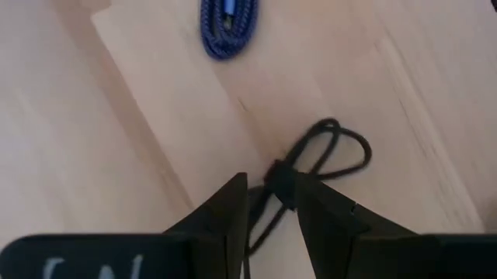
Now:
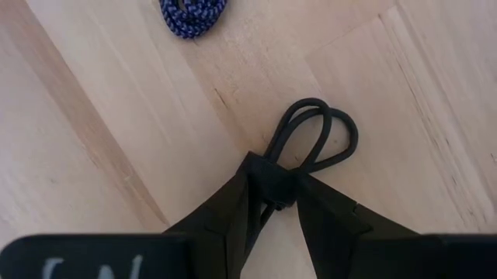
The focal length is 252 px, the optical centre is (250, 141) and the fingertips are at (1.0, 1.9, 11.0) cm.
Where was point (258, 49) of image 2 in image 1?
[276, 70]
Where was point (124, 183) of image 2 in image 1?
[161, 175]
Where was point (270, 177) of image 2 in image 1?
[283, 180]
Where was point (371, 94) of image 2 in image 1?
[368, 114]
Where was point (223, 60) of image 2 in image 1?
[247, 78]
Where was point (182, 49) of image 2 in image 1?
[215, 68]
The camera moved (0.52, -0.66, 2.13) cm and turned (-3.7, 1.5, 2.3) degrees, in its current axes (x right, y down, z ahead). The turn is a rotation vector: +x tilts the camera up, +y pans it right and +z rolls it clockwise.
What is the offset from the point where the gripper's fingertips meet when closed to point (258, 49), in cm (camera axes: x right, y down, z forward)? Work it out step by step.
In image 1: (276, 70)
Lens distortion: small
Corrected for the turn = (276, 70) rotated by (3.7, -1.5, -2.3) degrees = (267, 51)
Disparity in x = 267 - 258 = 9 px, too small to triangulate
Estimated depth ≈ 10.0 cm
Right of the camera = (x - centre x) * depth / focal length = (258 - 250) * 10.0 / 252 = 0.3 cm
Down from the camera = (y - centre y) * depth / focal length = (49 - 141) * 10.0 / 252 = -3.7 cm
Offset = (right, down, depth) - fingertips = (0.3, -3.7, 10.0) - (1.0, 1.9, 11.0) = (-0.7, -5.6, -1.0) cm
Would closing now pinch that exact spot? no
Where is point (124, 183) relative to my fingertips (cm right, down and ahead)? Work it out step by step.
In image 1: (161, 175)
Lens distortion: small
Corrected for the turn = (161, 175) rotated by (3.7, -1.5, -2.3) degrees = (155, 162)
Disparity in x = 155 - 124 = 31 px
Pixels from centre = 155 - 250 = -95 px
Depth = (focal length * move right - pixels from centre * move ahead) / disparity = (252 * 0.52 - (-95) * 2.13) / 31 = (131.04 - (-202.35)) / 31 = 333.39 / 31 = 10.8 cm
Right of the camera = (x - centre x) * depth / focal length = (124 - 250) * 10.8 / 252 = -5.4 cm
Down from the camera = (y - centre y) * depth / focal length = (183 - 141) * 10.8 / 252 = 1.8 cm
Offset = (right, down, depth) - fingertips = (-5.4, 1.8, 10.8) - (1.0, 1.9, 11.0) = (-6.4, -0.1, -0.2) cm
Would closing now pinch that exact spot? no
